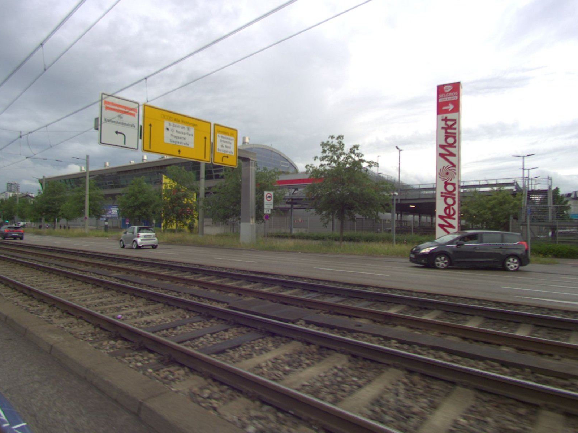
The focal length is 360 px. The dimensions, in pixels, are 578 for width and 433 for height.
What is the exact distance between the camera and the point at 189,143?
23131mm

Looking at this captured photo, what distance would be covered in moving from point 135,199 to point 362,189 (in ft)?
99.4

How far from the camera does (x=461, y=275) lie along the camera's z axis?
12359 millimetres

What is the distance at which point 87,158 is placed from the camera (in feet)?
167

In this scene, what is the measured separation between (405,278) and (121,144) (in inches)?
649

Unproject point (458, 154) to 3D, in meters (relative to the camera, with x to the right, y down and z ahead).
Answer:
(9.62, -3.42, 20.81)

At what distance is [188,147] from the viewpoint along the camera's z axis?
23.0 meters

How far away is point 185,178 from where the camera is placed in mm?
39582

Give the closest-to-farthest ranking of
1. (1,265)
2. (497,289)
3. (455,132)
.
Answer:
(497,289)
(1,265)
(455,132)

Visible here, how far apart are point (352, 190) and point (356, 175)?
52.4 inches

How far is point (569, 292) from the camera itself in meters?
8.99

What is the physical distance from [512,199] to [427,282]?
19737mm

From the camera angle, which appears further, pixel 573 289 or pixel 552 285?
pixel 552 285

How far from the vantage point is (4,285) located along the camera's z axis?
877cm

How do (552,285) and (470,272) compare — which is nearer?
(552,285)

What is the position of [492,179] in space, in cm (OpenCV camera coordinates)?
(1716, -303, 3115)

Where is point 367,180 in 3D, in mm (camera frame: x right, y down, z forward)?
(5481, -2469, 25580)

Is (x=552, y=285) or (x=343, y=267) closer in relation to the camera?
(x=552, y=285)

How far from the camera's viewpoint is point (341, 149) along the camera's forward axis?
2515cm

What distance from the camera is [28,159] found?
22.4m

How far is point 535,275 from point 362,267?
234 inches

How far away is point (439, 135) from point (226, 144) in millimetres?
13862

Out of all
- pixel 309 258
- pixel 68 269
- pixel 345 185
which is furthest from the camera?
pixel 345 185
